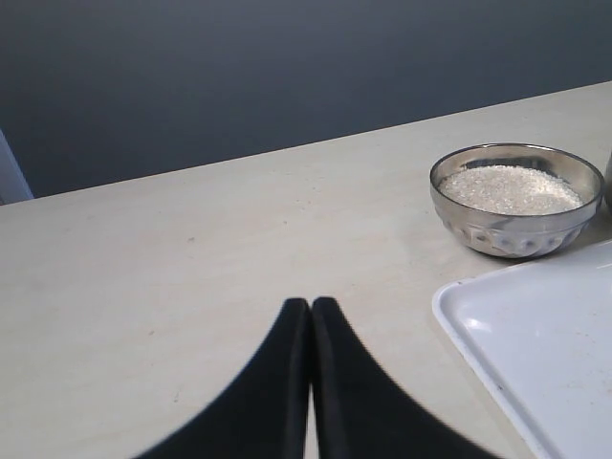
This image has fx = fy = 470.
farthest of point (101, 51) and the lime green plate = not in the image
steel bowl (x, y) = (515, 198)
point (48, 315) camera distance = 17.5 inches
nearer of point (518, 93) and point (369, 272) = point (369, 272)
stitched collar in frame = no
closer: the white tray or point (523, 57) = the white tray
